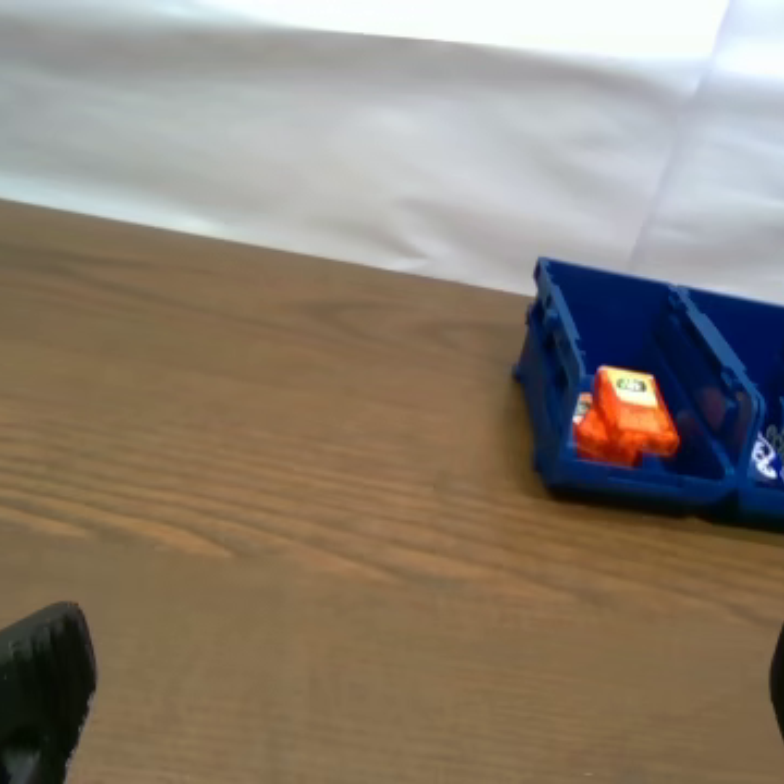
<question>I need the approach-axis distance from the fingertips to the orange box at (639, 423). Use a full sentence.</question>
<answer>The forward distance from the fingertips along the tool axis to the orange box at (639, 423) is 28.7 centimeters.</answer>
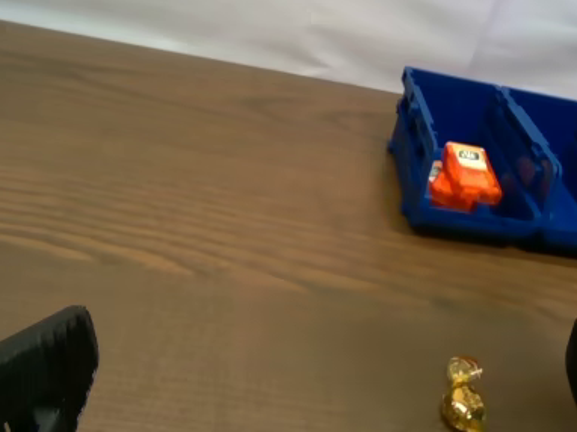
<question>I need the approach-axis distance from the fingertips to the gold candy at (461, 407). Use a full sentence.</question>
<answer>The forward distance from the fingertips along the tool axis to the gold candy at (461, 407) is 10.6 centimeters.</answer>
